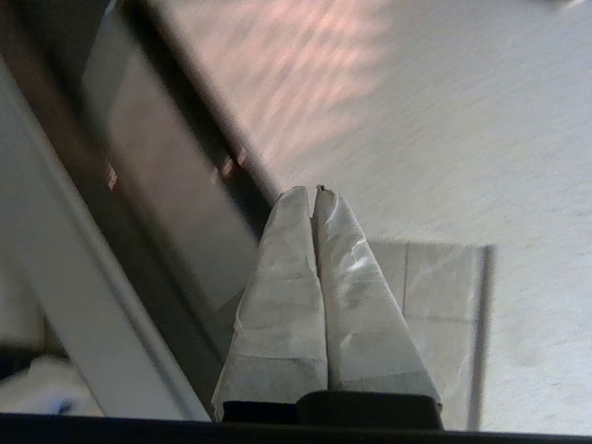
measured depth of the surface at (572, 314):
36 cm.
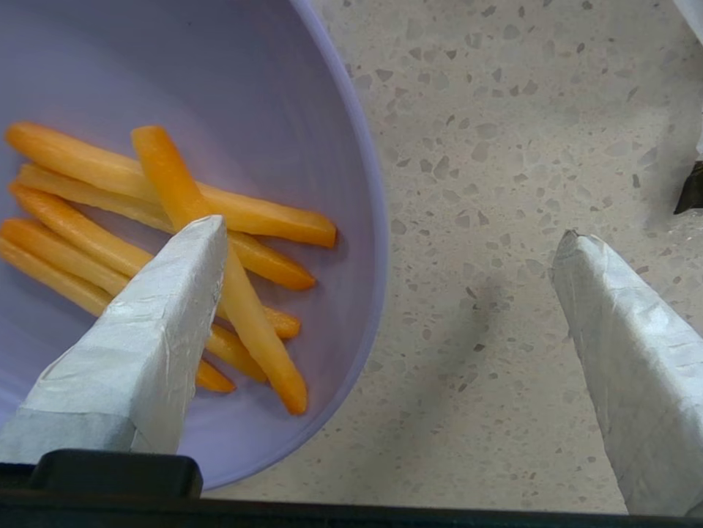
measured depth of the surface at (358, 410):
18 cm.
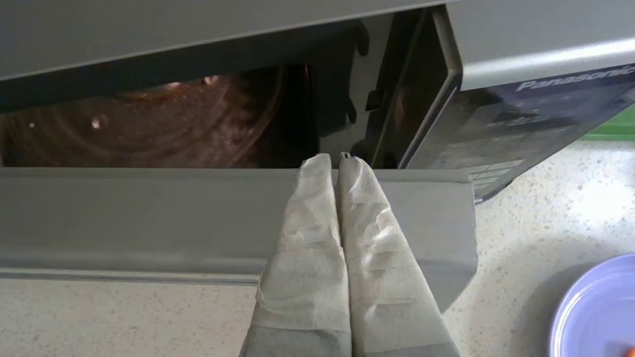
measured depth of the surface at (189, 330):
38 cm.
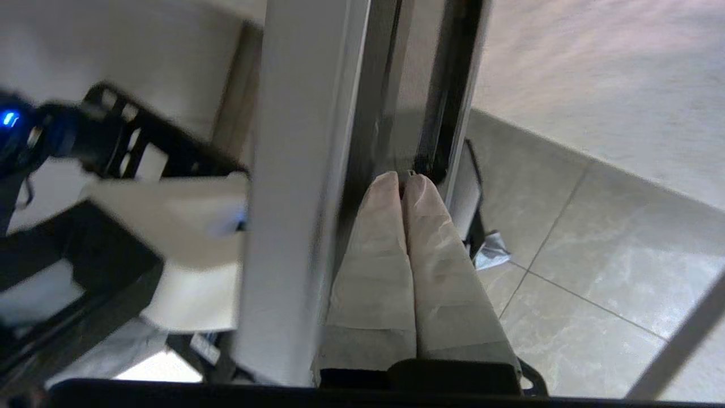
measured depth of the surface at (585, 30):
30 cm.
